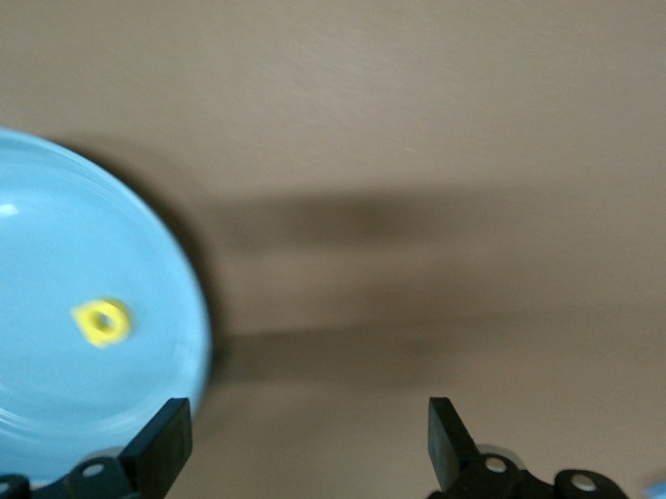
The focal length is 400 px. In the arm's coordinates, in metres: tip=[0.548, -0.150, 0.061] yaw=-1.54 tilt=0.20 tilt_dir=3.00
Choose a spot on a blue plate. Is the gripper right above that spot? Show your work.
Blue plate: at (86, 250)
Where the gripper would land: (321, 329)
Gap right in the image ~ -0.124 m
Gap up in the image ~ 0.051 m
Image right, in the arm's axes = (cos(yaw), sin(yaw)) = (cos(-1.54), sin(-1.54)) = (0.031, -1.000)
Image up, in the arm's axes = (-sin(yaw), cos(yaw)) = (1.000, 0.031)
Move = gap right * image right + gap up * image up = -0.124 * (0.031, -1.000) + 0.051 * (1.000, 0.031) = (0.047, 0.126) m
New position = tip + move = (0.548, -0.150) + (0.047, 0.126) = (0.595, -0.024) m
Distance to move = sqrt(0.047**2 + 0.126**2) = 0.134 m
Lined up (within 0.02 m)? 0.134 >= 0.02, so no
